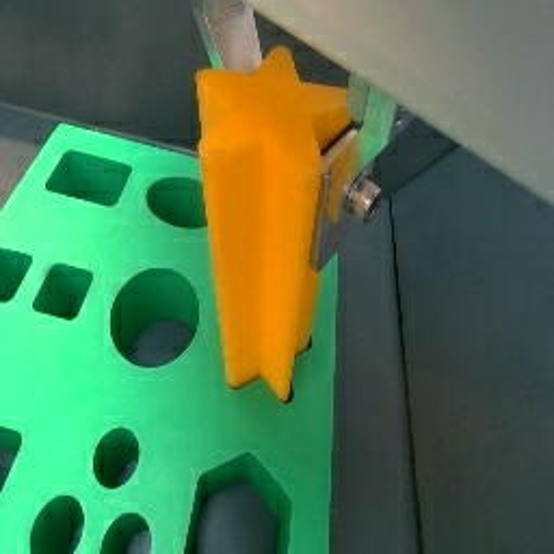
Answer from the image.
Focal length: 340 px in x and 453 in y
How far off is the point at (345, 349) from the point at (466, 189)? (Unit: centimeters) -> 15
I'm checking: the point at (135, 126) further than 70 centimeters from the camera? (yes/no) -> No.
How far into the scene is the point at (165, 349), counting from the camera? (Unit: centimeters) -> 24
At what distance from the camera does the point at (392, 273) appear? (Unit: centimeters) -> 31
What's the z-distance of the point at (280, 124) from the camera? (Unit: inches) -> 4
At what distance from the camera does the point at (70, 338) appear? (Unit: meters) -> 0.19
